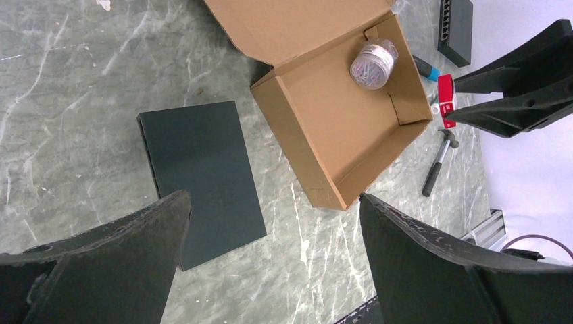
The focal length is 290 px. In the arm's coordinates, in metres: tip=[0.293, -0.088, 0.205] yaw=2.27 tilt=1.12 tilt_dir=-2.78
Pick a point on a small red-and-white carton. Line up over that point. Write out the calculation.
Small red-and-white carton: at (446, 88)
Spot straight below the gripper: (176, 198)
Gap right in the image ~ 0.250 m
Gap up in the image ~ 0.128 m
Image right, in the arm's axes = (cos(yaw), sin(yaw)) = (cos(2.27), sin(2.27)) = (-0.644, 0.765)
Image up, in the arm's axes = (-sin(yaw), cos(yaw)) = (-0.765, -0.644)
Move = gap right * image right + gap up * image up = 0.250 * (-0.644, 0.765) + 0.128 * (-0.765, -0.644) = (-0.259, 0.109) m
Goal = tip + move = (0.293, -0.088) + (-0.259, 0.109) = (0.034, 0.021) m
Length of the move = sqrt((-0.259)**2 + 0.109**2) = 0.281 m
Lined up before moving (within 0.02 m)? 0.281 >= 0.02, so no
